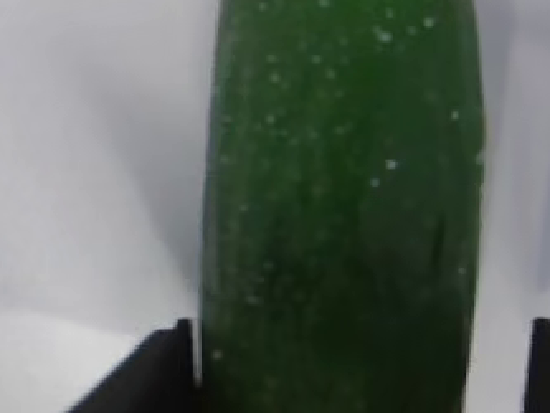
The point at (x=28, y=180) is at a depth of 14.8 cm.
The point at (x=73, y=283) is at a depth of 14.9 cm.
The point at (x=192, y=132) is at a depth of 14.4 cm.
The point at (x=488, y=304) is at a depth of 14.2 cm.
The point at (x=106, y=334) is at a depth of 15.0 cm.
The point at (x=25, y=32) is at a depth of 14.4 cm.
